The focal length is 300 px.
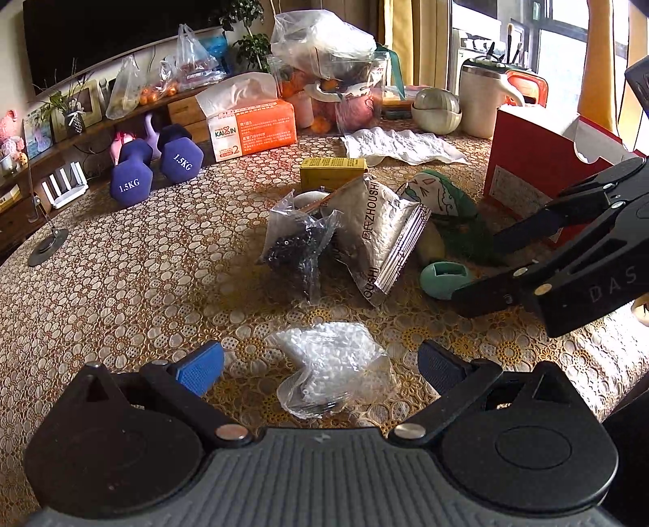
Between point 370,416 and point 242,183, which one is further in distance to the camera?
point 242,183

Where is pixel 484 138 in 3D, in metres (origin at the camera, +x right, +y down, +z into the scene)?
(0.309, -0.247, 0.477)

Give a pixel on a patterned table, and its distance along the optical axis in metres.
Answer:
(121, 283), 0.243 metres

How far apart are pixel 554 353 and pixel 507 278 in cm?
10.4

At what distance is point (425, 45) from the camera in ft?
4.208

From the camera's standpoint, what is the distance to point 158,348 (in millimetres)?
191

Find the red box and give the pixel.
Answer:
(531,166)

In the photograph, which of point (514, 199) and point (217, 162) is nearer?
point (514, 199)

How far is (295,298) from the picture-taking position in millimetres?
220

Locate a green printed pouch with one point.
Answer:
[441,199]

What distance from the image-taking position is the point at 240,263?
252 mm

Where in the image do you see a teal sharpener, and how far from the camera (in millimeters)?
[444, 278], 197 millimeters

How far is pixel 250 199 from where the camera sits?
33.3 centimetres

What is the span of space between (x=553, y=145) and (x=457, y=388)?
0.861 ft

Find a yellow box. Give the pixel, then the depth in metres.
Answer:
[333,168], 0.309 metres

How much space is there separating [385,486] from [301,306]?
174 millimetres

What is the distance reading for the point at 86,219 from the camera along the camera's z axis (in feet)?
1.140

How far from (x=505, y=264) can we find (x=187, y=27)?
5.908ft

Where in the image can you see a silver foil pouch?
[377,231]

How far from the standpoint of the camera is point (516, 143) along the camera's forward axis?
9.40 inches

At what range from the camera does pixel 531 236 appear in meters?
0.164

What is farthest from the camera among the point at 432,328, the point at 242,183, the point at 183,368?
the point at 242,183

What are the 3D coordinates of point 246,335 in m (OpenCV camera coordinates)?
(-0.051, 0.045, 0.198)
